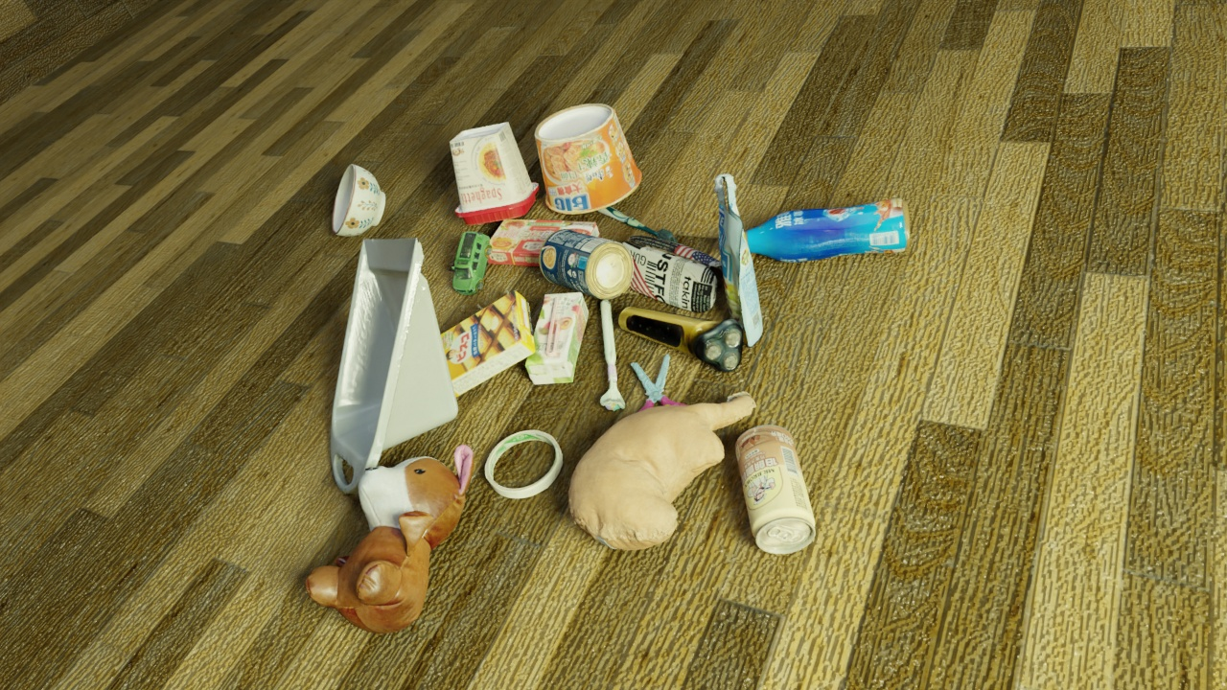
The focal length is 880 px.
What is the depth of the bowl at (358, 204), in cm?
139.6
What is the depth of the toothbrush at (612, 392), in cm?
106.1
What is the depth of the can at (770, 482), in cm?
83.8
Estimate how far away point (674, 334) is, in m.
0.999
